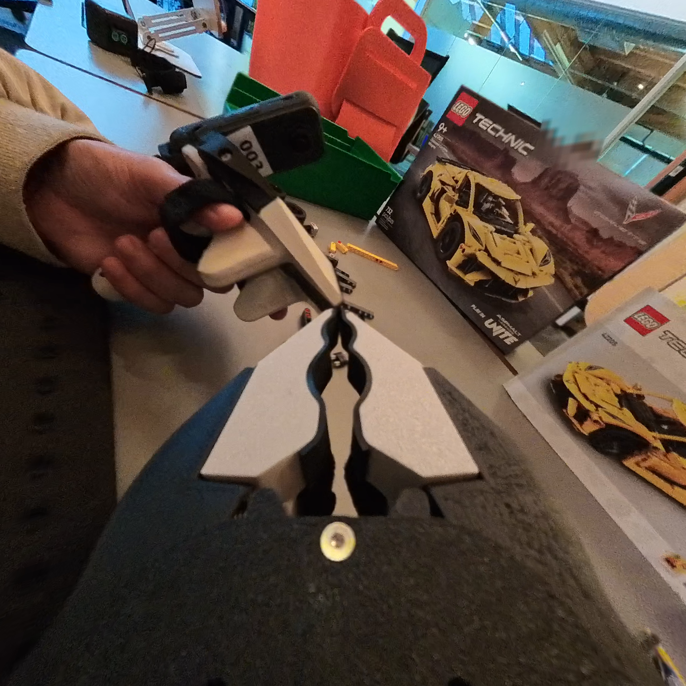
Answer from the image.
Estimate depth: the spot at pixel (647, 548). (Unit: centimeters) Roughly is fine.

Roughly 31 centimeters

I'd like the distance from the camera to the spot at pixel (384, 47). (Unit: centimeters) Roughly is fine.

Roughly 57 centimeters

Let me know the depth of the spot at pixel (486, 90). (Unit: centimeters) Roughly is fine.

Roughly 394 centimeters

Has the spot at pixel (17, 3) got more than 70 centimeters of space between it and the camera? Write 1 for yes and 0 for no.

1

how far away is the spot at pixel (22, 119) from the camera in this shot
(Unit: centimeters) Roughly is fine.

Roughly 15 centimeters

